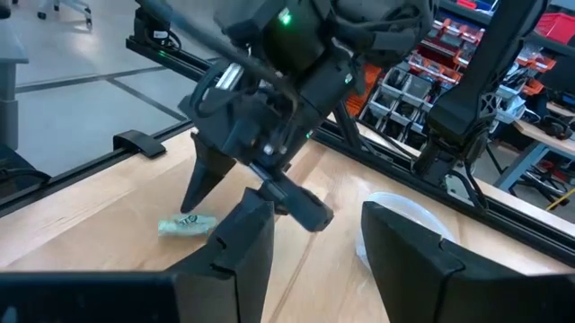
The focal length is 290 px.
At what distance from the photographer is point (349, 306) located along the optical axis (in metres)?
0.263

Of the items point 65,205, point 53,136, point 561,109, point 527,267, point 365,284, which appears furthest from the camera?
point 561,109

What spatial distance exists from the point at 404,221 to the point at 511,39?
1.292ft

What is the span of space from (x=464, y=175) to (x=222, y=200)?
16.03 inches

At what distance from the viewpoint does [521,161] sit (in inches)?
78.13

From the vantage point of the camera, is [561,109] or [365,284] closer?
[365,284]

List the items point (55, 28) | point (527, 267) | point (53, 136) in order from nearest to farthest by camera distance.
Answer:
point (527, 267)
point (53, 136)
point (55, 28)

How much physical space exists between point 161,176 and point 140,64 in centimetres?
277.7

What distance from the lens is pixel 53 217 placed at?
0.787 ft

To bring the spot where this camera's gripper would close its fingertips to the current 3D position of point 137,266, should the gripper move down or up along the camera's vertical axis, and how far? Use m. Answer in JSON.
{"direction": "down", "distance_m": 0.064}

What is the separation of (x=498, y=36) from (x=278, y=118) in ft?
1.078

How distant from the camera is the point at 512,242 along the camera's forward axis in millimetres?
449

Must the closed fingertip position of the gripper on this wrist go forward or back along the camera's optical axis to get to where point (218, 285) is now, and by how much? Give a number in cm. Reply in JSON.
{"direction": "back", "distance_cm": 6.0}

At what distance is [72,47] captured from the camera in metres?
2.469

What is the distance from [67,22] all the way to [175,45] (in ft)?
10.592

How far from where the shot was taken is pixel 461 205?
467mm

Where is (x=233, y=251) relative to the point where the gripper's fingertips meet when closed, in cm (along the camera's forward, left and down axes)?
(-4.3, 2.3, 0.2)

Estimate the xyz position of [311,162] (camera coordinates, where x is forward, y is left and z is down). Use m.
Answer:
(0.452, -0.034, 0.000)

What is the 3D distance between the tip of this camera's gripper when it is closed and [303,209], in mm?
115

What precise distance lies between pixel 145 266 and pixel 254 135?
140 millimetres

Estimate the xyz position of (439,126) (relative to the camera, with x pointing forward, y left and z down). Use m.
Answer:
(0.443, -0.230, -0.055)

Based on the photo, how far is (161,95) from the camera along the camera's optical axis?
2279mm

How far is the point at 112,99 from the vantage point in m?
2.013

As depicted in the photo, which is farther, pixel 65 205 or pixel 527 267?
pixel 527 267

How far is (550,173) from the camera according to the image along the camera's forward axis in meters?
2.952

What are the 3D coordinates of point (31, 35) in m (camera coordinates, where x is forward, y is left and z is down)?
(2.393, 2.142, -1.061)

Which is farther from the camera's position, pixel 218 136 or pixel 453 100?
pixel 453 100
